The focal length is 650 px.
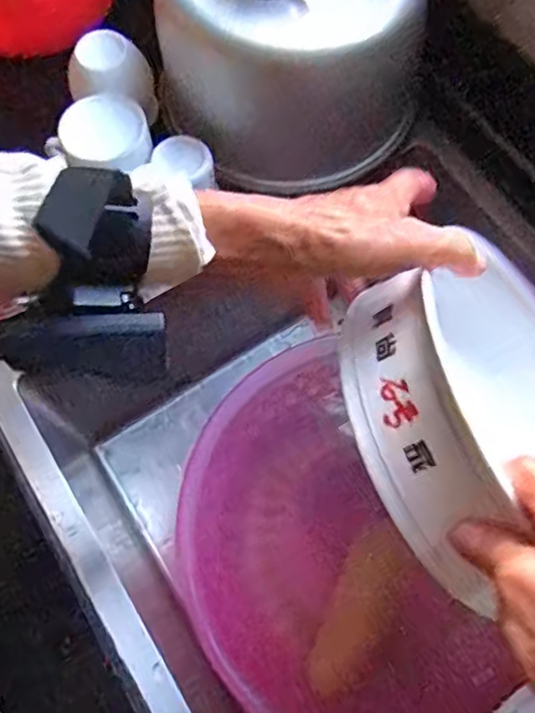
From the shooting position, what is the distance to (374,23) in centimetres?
46.5

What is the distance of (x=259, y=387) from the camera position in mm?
608

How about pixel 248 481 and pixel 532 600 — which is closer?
pixel 532 600

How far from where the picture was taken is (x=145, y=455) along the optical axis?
26.96 inches

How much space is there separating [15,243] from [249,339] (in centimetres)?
46.3

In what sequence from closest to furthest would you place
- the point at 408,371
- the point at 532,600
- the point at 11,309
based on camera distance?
the point at 532,600 < the point at 11,309 < the point at 408,371

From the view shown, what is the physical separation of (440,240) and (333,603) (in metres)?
0.420

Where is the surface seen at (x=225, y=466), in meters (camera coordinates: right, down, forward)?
(-0.041, 0.106, 0.645)

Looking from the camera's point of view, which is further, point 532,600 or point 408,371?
point 408,371

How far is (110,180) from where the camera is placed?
270 mm

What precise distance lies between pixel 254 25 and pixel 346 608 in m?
0.506

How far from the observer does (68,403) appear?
0.609 m

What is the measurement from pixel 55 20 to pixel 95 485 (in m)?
0.466

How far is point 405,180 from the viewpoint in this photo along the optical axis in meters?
0.368

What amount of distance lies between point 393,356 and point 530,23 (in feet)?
1.098

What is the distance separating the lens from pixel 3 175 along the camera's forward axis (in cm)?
25.2

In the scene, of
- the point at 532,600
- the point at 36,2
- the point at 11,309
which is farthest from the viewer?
the point at 36,2

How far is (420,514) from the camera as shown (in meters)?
0.325

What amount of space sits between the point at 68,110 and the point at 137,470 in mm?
357

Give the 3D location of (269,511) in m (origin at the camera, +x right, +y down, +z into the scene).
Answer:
(0.001, 0.153, 0.661)

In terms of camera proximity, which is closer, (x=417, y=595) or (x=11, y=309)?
(x=11, y=309)

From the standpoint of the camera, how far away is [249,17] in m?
0.461

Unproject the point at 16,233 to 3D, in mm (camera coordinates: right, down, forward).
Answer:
(-100, -49, 257)
